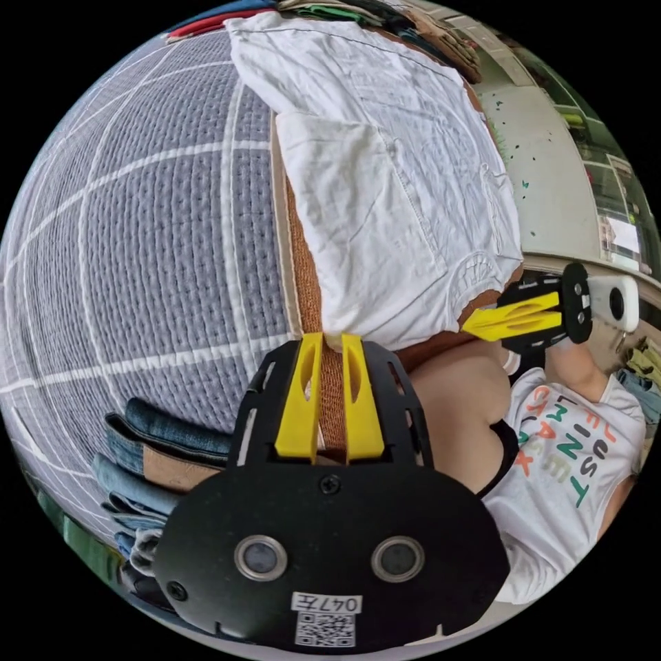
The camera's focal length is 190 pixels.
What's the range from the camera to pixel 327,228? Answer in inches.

9.1 inches.

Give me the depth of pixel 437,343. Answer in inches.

15.8 inches.

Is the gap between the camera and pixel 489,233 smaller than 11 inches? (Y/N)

N.

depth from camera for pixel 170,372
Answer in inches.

8.1 inches.

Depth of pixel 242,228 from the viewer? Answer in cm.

20.3 centimeters.

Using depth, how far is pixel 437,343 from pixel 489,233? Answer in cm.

37.2 centimeters.

